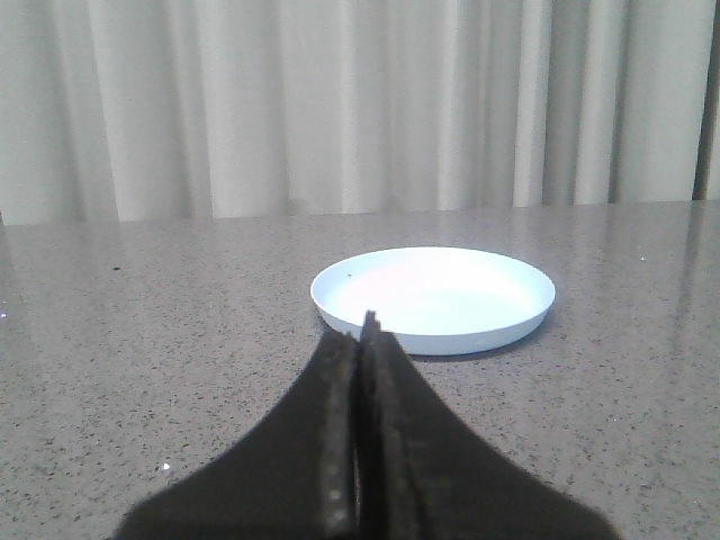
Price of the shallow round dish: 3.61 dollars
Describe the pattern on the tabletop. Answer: The tabletop has a fine speckled pattern of light and dark flecks, like granite.
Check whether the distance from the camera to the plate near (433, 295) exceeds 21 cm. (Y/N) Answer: Y
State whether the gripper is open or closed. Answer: Closed
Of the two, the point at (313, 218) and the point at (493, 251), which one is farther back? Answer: the point at (313, 218)
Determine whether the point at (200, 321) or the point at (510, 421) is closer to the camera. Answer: the point at (510, 421)
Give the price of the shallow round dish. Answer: 3.61 dollars
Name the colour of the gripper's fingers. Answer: Black
